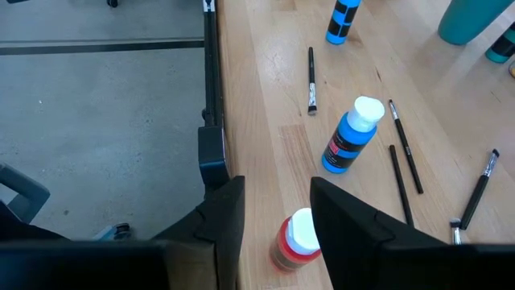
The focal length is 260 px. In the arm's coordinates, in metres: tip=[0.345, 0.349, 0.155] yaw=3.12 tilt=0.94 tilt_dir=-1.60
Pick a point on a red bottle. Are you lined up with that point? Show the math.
Red bottle: pixel (295, 238)
Going straight down, the gripper lands at: (265, 259)
Offset right in the picture ≈ 0.014 m
Offset up in the picture ≈ -0.004 m
Picture right, in the arm's axes = (cos(yaw), sin(yaw)) = (cos(3.12), sin(3.12)) = (-1.000, 0.022)
Picture up, in the arm's axes = (-sin(yaw), cos(yaw)) = (-0.022, -1.000)
Move = offset right × picture right + offset up × picture up = 0.014 × (-1.000, 0.022) + (-0.004) × (-0.022, -1.000) = (-0.014, 0.004) m
New position = tip + move = (0.345, 0.349) + (-0.014, 0.004) = (0.331, 0.353) m
Length of the move = √((-0.014)² + 0.004²) = 0.015 m
Lined up (within 0.02 m)? 0.015 < 0.02, so yes
